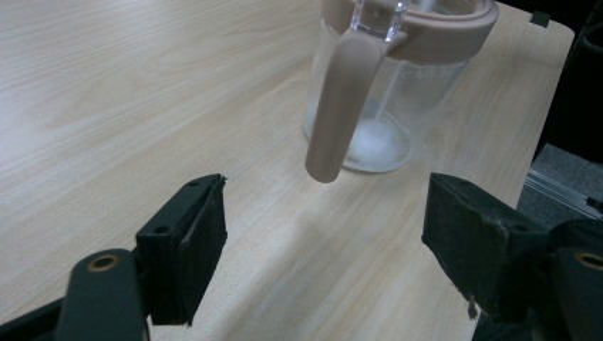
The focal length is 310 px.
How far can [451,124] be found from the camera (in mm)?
234

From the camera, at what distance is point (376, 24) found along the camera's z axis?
110mm

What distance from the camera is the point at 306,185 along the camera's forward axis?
178 mm

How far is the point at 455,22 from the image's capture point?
0.120 m

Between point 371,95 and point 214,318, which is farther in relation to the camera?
point 371,95

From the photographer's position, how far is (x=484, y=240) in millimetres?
71

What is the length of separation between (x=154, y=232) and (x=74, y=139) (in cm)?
15.1

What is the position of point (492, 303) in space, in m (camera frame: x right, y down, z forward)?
(0.043, 0.030, 0.068)

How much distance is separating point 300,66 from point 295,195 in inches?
5.29

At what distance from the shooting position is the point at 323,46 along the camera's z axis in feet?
0.506

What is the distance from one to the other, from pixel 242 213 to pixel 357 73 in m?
0.091

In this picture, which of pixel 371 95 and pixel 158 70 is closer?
pixel 371 95

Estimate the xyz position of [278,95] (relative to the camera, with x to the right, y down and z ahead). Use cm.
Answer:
(-1.7, -5.6, 22.8)

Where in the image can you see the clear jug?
(384, 85)

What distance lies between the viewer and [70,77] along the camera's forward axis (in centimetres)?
21.0

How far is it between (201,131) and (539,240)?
17.7 cm

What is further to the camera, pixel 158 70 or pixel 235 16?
pixel 235 16

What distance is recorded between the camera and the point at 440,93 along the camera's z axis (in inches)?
6.07
